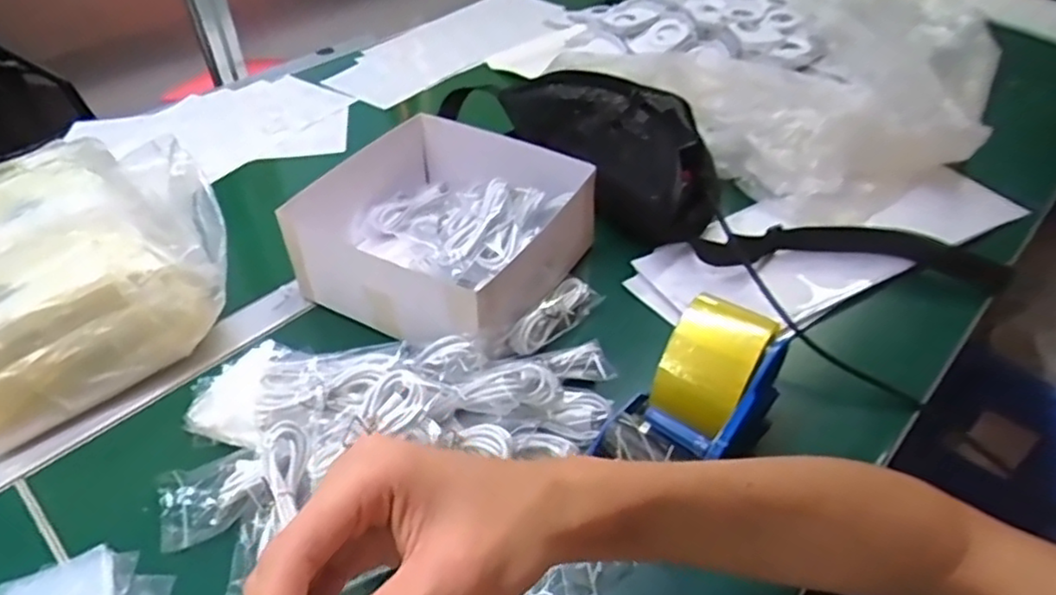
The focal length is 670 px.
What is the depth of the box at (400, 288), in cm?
61.1
